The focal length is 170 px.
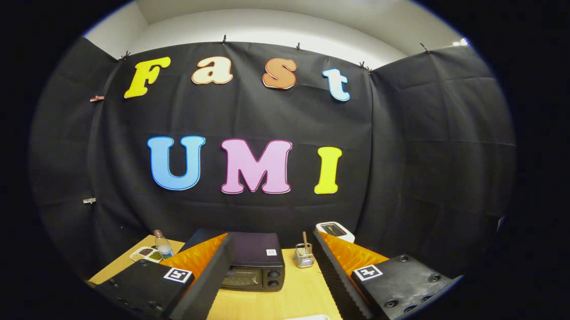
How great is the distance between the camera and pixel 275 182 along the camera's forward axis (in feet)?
2.739

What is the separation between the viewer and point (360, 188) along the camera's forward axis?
3.190ft

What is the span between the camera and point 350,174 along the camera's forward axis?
37.18 inches

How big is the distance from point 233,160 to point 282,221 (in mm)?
462

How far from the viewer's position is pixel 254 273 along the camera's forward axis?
403 millimetres

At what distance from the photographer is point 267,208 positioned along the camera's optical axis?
830 millimetres

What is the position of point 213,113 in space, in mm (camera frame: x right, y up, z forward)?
(-351, 268, 740)

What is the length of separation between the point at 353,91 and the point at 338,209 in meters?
0.871

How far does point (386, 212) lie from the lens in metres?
0.930

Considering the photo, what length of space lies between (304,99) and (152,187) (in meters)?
1.008

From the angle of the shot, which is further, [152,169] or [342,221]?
[342,221]

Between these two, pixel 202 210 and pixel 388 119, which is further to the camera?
pixel 388 119

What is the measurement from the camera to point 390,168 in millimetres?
951

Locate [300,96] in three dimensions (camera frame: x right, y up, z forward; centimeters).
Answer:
(9.0, 40.1, 84.7)

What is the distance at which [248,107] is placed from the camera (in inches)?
30.64

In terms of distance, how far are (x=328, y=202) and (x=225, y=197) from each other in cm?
57.6
